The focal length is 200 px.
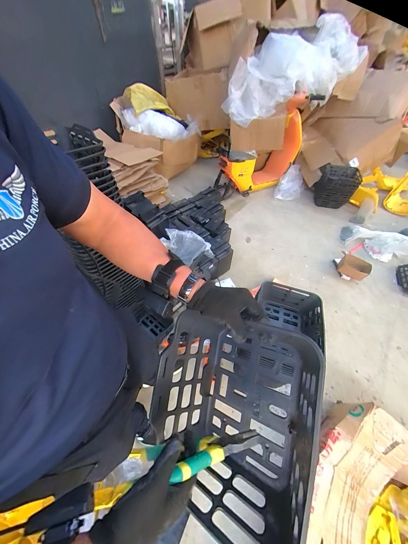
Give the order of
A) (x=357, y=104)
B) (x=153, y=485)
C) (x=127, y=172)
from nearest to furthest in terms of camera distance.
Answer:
1. (x=153, y=485)
2. (x=357, y=104)
3. (x=127, y=172)

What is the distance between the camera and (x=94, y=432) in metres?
0.374

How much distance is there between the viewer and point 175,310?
1.463 m

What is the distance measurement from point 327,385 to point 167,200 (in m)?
1.724

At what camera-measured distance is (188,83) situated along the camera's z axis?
1117mm

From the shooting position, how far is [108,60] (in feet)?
3.594

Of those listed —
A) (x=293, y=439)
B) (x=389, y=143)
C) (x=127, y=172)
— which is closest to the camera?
(x=293, y=439)

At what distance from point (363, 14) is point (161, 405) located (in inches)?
38.70

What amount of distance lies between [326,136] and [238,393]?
1.348 metres

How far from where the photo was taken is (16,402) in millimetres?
174

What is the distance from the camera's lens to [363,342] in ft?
3.824

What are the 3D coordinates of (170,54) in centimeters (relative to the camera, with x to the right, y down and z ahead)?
(-18.6, -121.8, 114.2)

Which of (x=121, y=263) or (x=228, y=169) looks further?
(x=228, y=169)

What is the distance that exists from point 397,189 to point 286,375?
152.1 centimetres

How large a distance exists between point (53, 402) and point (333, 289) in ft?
5.074

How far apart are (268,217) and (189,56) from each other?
1125 millimetres

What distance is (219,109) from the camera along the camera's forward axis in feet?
3.720

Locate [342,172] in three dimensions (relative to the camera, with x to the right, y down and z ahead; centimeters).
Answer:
(83.2, -59.9, 122.5)

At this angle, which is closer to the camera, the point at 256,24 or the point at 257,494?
the point at 257,494

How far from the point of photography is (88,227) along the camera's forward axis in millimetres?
317

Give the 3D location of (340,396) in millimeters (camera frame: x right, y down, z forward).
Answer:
(699, 636, 1045)

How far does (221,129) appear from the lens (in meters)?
1.304

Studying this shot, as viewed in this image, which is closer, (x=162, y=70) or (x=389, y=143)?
(x=389, y=143)
